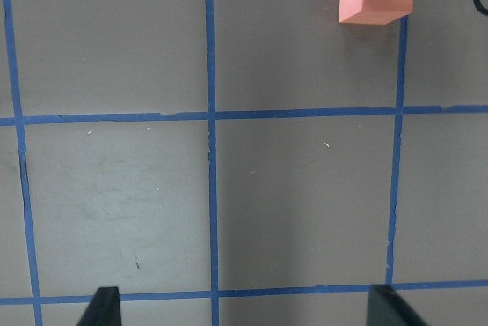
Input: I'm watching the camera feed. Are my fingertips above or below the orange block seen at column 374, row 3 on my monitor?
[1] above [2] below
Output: 2
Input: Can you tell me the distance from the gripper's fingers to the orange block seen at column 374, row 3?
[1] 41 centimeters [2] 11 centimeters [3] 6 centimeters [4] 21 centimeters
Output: 1
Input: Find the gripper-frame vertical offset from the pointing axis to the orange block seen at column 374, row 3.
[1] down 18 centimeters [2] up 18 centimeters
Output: 2
